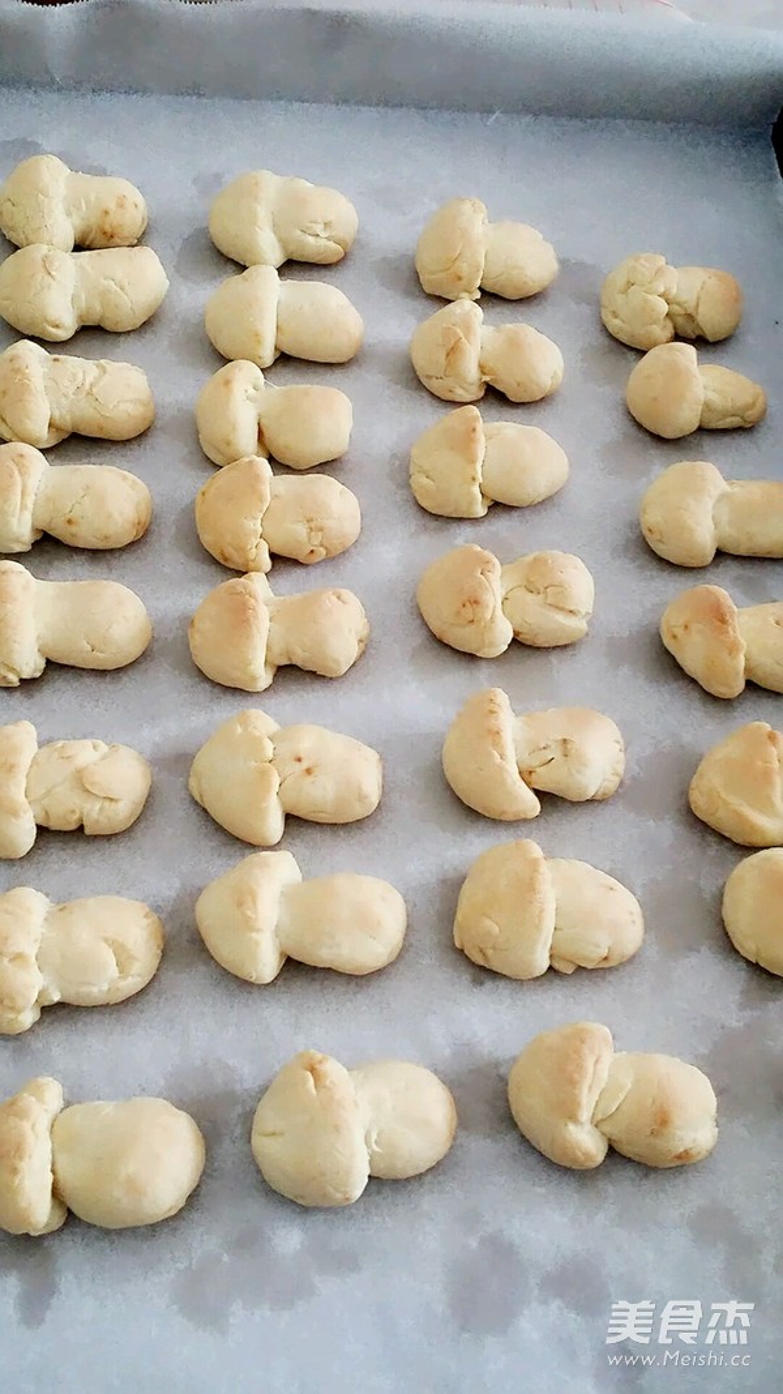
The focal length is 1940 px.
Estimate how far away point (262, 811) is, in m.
0.43
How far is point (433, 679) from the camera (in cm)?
46.4
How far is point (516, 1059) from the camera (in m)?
0.41
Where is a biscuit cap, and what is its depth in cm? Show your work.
Position in the image: (247, 915)
Endpoints: (235, 976), (262, 852)
Apparent size = √((262 - 235)² + (976 - 852)²) = 127 px
Physical size ≈ 2.7 cm
Depth = focal length · physical size / apparent size = 1940 · 2.7 / 127 = 41.2 cm
